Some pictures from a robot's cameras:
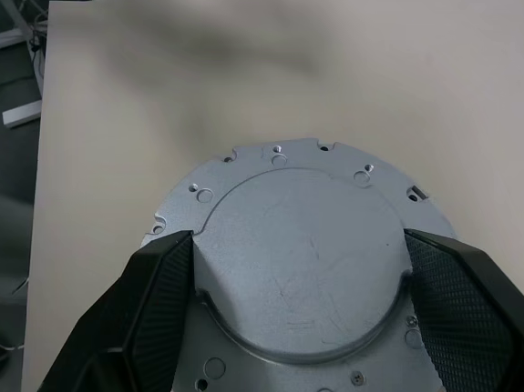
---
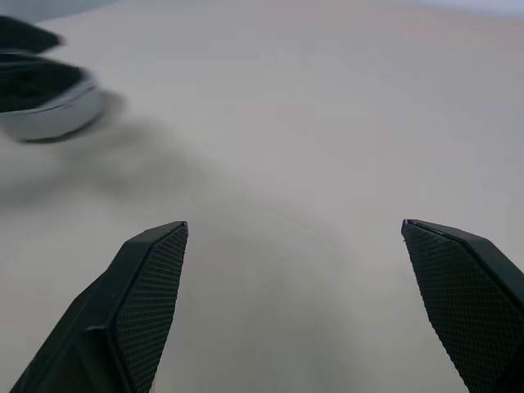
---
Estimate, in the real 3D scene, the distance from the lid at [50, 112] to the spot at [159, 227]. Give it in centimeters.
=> 20.8 centimetres
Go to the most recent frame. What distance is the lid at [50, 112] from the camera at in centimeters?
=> 24.1 centimetres
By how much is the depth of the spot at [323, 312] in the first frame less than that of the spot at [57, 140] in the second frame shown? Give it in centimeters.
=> 18.4 centimetres
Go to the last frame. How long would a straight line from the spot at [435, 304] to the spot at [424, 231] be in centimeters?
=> 2.0 centimetres
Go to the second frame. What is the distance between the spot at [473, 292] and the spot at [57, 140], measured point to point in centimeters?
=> 30.1 centimetres
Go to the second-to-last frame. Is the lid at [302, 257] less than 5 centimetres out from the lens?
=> no
